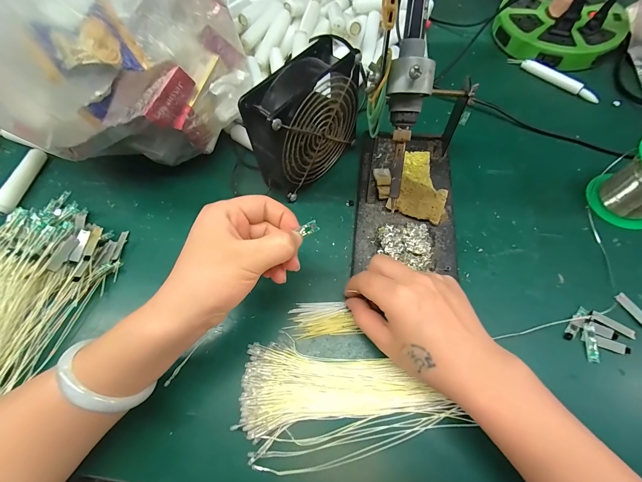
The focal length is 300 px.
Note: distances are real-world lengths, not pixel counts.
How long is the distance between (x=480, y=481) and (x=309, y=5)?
54.4 centimetres

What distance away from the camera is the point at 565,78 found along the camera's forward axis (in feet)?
1.26

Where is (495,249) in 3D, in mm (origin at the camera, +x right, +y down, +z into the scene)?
(177, 9, 307)

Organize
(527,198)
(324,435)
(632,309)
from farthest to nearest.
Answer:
(527,198)
(632,309)
(324,435)

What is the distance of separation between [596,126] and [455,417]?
0.37 metres

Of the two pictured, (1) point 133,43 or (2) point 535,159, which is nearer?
(1) point 133,43

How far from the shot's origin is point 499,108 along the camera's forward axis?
0.38 m

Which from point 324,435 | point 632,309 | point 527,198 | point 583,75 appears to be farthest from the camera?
point 583,75

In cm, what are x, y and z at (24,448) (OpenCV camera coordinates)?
(-19.1, 13.4, 19.6)

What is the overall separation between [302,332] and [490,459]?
0.579ft

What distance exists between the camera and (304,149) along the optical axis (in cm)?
29.6

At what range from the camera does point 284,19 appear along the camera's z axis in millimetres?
381

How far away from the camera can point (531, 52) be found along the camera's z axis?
15.56 inches

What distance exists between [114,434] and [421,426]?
0.796 feet

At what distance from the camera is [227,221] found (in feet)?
0.69

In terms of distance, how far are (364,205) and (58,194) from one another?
1.165ft

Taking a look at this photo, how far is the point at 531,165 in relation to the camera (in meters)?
0.35

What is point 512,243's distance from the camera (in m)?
0.31

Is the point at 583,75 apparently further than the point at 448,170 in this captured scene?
Yes

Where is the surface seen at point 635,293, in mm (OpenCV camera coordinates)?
(292, 49, 282)

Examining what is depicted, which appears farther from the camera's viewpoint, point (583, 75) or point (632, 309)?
point (583, 75)

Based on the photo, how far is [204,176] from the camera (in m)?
0.36
